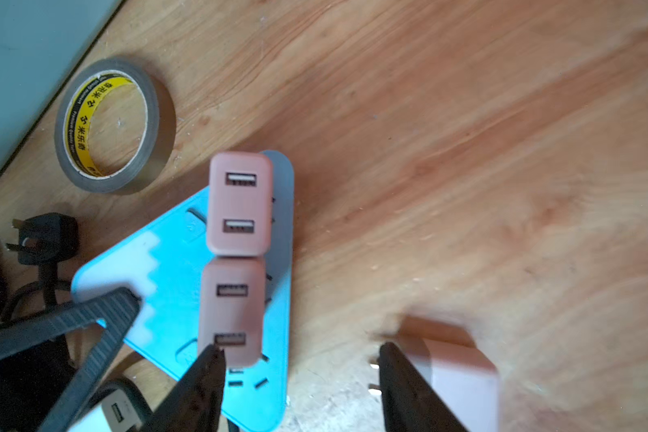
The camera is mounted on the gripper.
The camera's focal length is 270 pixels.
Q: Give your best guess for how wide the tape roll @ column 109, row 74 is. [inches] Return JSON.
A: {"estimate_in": 4}
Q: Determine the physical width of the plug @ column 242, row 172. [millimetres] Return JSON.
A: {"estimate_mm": 26}
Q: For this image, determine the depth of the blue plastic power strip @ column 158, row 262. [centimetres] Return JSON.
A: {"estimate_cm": 15}
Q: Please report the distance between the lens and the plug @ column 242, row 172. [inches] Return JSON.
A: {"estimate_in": 5}
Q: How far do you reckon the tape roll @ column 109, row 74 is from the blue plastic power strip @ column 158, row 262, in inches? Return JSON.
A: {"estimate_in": 6}
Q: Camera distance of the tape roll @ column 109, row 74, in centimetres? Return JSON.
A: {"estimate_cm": 21}
